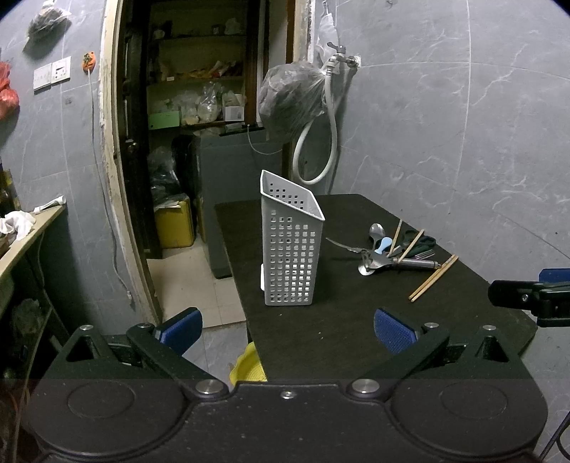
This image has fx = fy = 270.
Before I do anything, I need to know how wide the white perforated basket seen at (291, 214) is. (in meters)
0.073 meters wide.
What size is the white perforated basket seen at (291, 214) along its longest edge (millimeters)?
It measures roughly 189 millimeters.
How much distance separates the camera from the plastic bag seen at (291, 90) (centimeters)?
About 70.3 centimeters.
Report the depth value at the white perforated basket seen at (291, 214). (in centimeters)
About 31.5 centimeters.
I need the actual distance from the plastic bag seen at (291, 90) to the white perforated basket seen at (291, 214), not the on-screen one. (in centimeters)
57.8 centimeters
